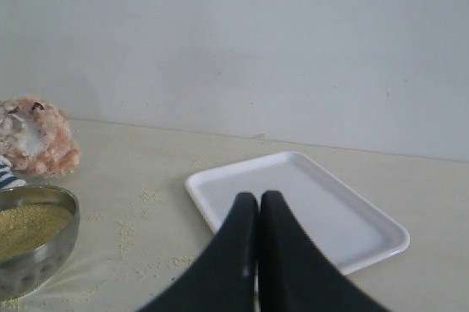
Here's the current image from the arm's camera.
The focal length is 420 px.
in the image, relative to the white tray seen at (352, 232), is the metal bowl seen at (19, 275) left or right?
left

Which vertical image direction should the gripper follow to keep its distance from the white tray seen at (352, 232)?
up

